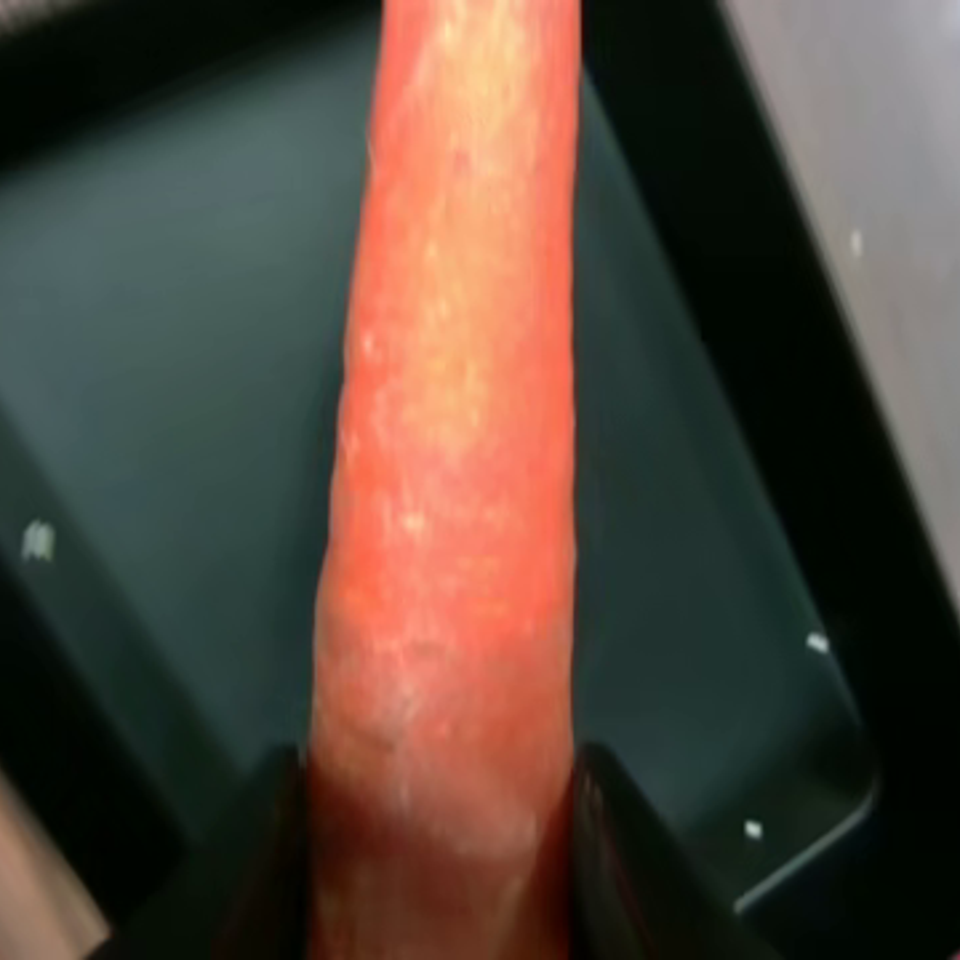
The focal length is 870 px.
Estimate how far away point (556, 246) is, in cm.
9.8
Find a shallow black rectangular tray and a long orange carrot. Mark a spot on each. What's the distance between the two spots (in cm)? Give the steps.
Shallow black rectangular tray: at (126, 401), depth: about 18.4 cm
Long orange carrot: at (460, 457), depth: about 8.9 cm
Offset across the image: about 7.1 cm
Depth offset = 18.4 - 8.9 = 9.5 cm
Straight-line distance = sqrt(offset across the image^2 + depth offset^2) = sqrt(7.1^2 + 9.5^2) = 11.9 cm
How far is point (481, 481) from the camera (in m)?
0.089
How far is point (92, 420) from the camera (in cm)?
18.3
